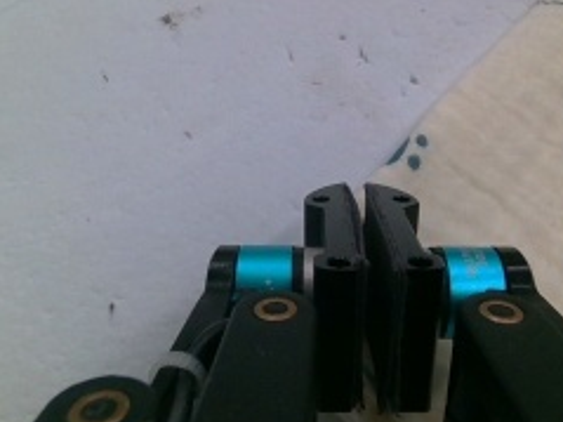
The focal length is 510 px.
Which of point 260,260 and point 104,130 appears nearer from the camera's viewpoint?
point 260,260

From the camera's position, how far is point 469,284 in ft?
0.248

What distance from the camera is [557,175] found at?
0.125m

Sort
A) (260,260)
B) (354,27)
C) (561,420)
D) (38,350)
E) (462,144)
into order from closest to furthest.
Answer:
(561,420) → (260,260) → (38,350) → (462,144) → (354,27)

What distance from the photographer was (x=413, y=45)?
0.148 metres

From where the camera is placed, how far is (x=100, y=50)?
150 mm

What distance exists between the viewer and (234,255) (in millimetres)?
83

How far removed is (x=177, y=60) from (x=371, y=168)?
6.5cm

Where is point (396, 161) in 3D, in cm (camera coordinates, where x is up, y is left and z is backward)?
(1.3, -2.9, -12.8)

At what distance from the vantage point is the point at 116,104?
14.0cm

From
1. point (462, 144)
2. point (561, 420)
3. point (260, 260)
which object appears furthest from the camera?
point (462, 144)

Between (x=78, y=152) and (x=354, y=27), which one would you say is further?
(x=354, y=27)

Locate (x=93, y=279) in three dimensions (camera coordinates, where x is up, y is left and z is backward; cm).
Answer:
(-1.5, 4.2, -11.5)

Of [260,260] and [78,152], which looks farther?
[78,152]

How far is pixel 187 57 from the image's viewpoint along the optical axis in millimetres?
148

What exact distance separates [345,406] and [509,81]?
107mm

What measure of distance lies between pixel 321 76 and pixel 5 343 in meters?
0.101

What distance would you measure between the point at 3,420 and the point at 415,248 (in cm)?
8.6

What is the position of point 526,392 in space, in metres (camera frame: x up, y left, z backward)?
(-0.019, -0.026, -0.053)

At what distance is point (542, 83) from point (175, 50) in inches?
4.16

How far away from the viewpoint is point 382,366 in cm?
8.0

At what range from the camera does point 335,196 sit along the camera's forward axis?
0.310 ft
